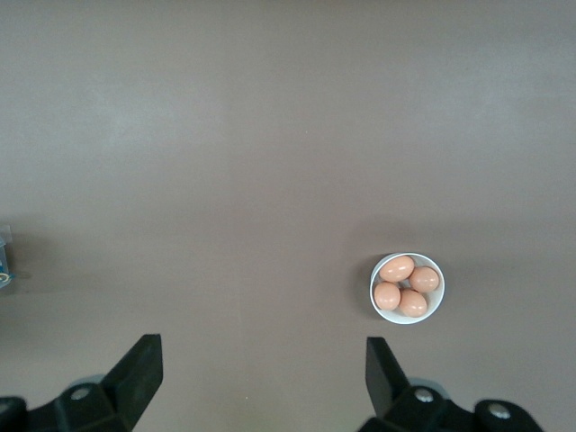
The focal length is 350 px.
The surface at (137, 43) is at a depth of 52.9 centimeters.
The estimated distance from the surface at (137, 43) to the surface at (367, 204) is 43.9 centimeters.
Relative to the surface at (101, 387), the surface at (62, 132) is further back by 43.9 centimeters.
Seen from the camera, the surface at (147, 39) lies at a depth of 52.8 centimeters.
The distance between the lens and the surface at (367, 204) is 57.3 centimeters.
